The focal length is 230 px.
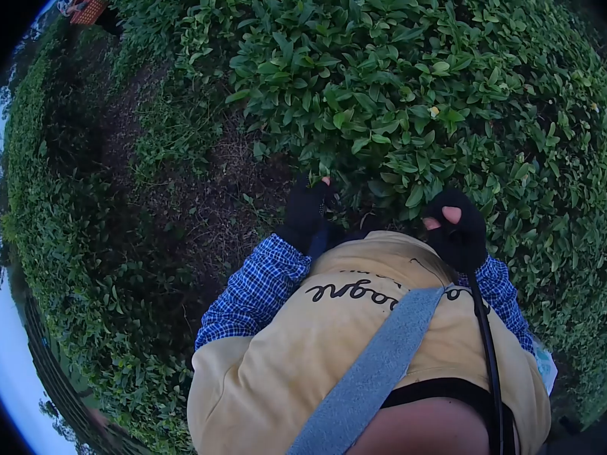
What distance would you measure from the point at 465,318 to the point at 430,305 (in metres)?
0.039

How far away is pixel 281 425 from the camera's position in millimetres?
130

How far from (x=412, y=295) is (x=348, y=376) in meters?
0.114

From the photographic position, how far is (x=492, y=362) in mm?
128

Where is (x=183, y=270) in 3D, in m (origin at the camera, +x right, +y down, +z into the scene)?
(-0.599, 0.207, 1.033)

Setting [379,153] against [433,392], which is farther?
[379,153]

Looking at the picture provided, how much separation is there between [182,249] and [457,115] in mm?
1577

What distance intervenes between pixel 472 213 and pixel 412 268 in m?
0.108

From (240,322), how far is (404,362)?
0.730 ft

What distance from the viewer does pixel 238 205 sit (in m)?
1.288

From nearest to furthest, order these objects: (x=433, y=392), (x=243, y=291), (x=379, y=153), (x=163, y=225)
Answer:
(x=433, y=392) < (x=243, y=291) < (x=379, y=153) < (x=163, y=225)

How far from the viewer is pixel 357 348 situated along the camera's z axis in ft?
0.569

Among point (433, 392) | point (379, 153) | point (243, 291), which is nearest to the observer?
point (433, 392)

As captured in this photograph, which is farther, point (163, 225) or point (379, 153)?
point (163, 225)

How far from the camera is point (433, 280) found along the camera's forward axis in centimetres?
26.3

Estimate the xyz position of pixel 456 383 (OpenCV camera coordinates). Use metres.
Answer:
(0.123, 0.128, 0.128)

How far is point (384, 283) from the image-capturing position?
231 millimetres

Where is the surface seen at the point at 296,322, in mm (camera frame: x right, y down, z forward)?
(-7, 84, 194)

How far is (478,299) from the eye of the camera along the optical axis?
17.6cm

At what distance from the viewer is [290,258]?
1.141ft

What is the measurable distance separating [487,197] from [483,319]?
26.1 centimetres

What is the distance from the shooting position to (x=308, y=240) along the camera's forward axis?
38.8 cm
